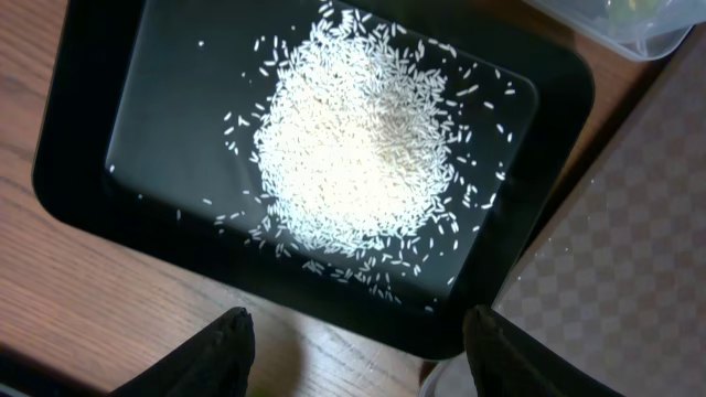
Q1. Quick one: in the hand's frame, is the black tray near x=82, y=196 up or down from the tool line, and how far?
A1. 2.4 centimetres down

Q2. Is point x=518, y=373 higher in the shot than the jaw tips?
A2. no

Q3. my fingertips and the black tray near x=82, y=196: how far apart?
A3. ~21.6 centimetres

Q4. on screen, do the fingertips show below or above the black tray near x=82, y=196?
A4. below

